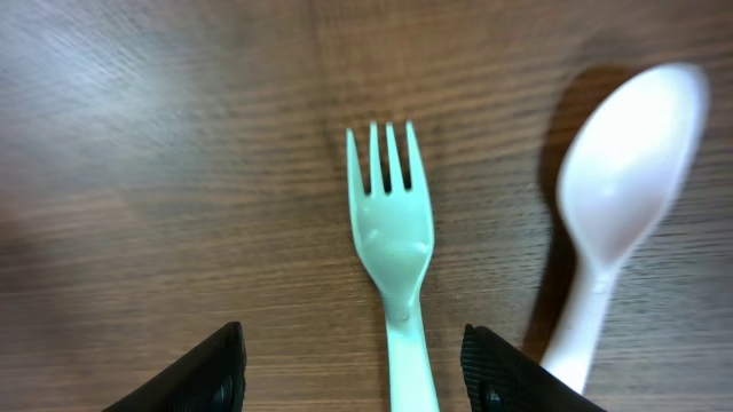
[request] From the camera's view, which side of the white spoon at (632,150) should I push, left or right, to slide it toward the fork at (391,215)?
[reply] right
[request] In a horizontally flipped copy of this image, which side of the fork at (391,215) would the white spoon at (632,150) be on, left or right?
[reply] left
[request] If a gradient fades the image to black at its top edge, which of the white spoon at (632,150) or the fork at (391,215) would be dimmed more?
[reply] the white spoon
